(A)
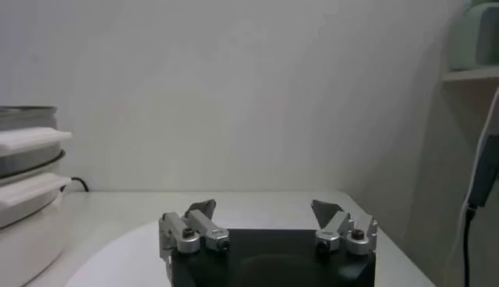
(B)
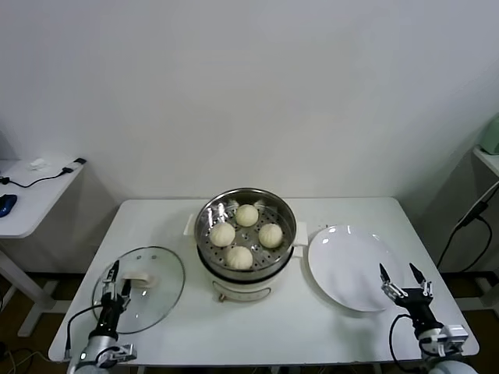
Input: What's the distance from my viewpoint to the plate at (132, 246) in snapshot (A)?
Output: 37.4 cm
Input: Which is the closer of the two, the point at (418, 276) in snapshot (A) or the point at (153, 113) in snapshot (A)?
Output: the point at (418, 276) in snapshot (A)
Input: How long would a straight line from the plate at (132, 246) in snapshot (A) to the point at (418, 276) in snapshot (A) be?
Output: 40.3 cm
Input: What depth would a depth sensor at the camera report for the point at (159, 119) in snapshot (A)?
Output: 61.0 cm
